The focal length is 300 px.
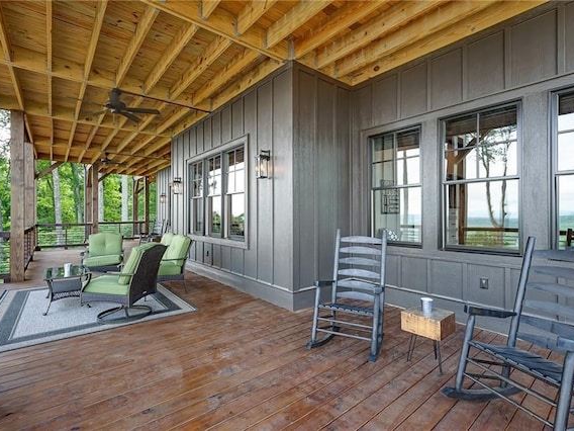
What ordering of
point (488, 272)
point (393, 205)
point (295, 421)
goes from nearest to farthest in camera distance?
point (295, 421) < point (488, 272) < point (393, 205)

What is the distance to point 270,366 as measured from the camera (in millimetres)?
2563

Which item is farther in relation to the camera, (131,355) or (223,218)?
(223,218)

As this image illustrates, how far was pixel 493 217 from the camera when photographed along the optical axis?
3458mm

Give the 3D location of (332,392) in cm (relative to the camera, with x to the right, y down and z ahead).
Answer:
(34, 129, 220)

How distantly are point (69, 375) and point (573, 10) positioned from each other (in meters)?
5.51

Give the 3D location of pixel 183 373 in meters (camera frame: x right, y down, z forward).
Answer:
(-0.84, 1.28, 2.47)

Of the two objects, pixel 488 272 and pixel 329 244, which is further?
pixel 329 244

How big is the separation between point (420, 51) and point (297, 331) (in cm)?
382

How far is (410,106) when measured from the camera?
4085 millimetres

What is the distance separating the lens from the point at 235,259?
17.5ft

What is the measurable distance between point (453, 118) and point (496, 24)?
3.38ft

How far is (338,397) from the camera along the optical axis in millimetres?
2132

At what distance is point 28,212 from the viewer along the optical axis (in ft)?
26.7

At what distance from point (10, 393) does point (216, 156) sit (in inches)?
184

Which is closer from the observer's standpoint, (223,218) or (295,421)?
(295,421)

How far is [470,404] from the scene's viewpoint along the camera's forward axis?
6.68ft

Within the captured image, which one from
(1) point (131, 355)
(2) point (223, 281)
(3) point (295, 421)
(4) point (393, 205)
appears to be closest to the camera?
(3) point (295, 421)

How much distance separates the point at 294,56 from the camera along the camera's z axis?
4.03 m

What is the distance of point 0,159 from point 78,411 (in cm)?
1896

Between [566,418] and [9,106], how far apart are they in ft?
27.7

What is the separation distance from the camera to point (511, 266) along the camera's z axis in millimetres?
3186

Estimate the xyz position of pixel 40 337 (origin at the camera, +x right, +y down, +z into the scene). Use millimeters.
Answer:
(-2553, 1265, 3198)
